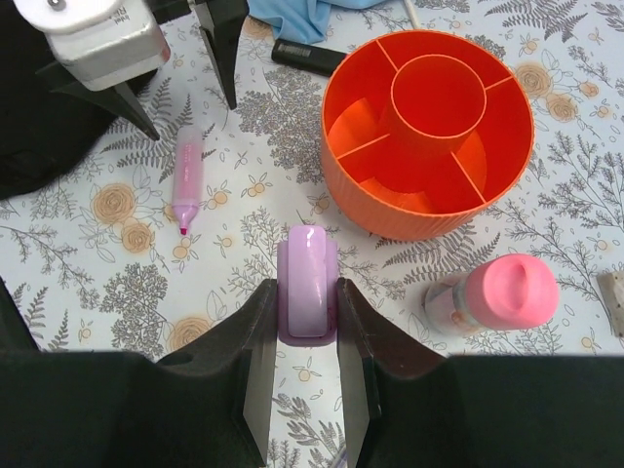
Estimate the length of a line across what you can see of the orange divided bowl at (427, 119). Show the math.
Actual size: about 14.8 cm
Edges: (365, 44), (473, 216)
Apparent size = sqrt((473 - 365)^2 + (216 - 44)^2) = 203 px
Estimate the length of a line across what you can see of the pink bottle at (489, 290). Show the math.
Actual size: about 3.8 cm
Edges: (486, 263), (494, 329)
Apparent size = sqrt((494 - 486)^2 + (329 - 263)^2) = 66 px
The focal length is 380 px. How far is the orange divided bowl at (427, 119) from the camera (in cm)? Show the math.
Depth = focal length * actual size / apparent size = 380 * 14.8 / 203 = 27.7 cm
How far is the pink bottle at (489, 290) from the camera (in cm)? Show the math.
Depth = focal length * actual size / apparent size = 380 * 3.8 / 66 = 21.9 cm
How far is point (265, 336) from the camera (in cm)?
10.0
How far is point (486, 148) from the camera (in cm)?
32.7
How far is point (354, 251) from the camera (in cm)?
34.0
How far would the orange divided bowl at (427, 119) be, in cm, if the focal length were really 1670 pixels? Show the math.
Depth = focal length * actual size / apparent size = 1670 * 14.8 / 203 = 121.8 cm
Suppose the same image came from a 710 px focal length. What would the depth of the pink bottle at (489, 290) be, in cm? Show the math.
Depth = focal length * actual size / apparent size = 710 * 3.8 / 66 = 40.9 cm
